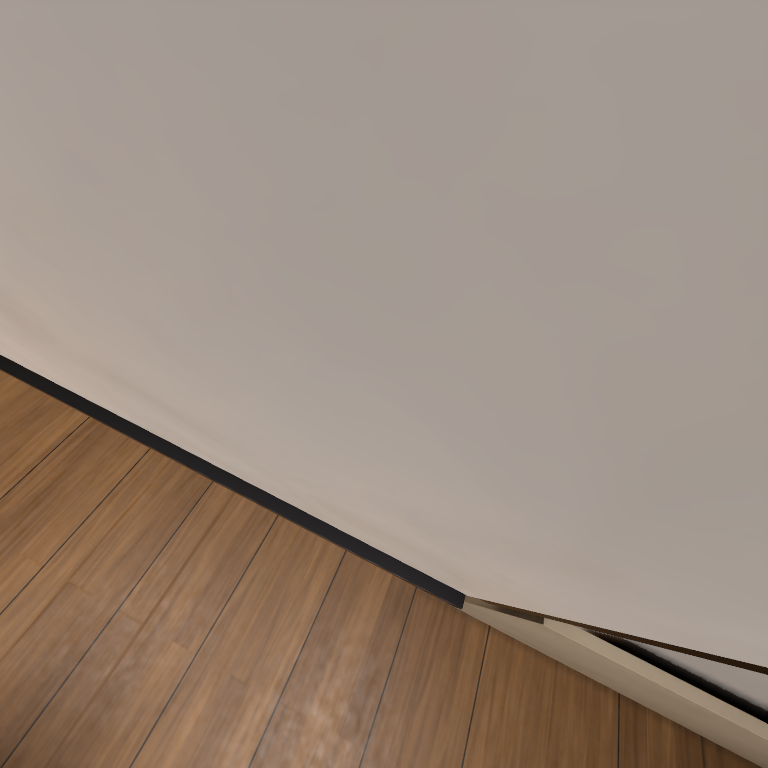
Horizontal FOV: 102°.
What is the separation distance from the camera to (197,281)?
161 mm

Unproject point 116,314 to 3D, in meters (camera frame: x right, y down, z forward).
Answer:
(-0.215, -0.056, 0.251)

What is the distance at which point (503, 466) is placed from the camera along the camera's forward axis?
182 millimetres

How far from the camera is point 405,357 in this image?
0.139 meters

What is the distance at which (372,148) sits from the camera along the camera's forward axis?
0.257 feet

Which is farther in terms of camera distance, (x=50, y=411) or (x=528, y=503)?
(x=50, y=411)

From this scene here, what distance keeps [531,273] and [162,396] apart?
0.495 metres

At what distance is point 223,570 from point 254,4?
1967mm

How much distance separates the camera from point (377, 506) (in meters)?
0.417

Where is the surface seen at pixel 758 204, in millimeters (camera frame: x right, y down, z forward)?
(71, -34, 59)

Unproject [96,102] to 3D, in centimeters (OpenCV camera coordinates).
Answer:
(-9.4, -9.2, 10.1)

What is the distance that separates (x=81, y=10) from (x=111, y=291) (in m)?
0.180

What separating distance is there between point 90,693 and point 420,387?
6.913 ft

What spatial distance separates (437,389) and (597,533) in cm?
15.5

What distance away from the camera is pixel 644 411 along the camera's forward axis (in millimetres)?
108

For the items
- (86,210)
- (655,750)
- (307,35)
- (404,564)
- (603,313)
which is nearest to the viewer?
(307,35)

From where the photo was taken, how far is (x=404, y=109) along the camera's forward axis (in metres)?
0.069

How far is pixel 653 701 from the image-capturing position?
111.0 cm

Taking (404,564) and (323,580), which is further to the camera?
(323,580)

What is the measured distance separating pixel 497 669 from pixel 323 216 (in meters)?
2.132

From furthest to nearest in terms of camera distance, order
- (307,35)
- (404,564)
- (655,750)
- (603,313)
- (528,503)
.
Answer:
(655,750), (404,564), (528,503), (603,313), (307,35)

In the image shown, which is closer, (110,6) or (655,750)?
(110,6)

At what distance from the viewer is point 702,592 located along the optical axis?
205 millimetres
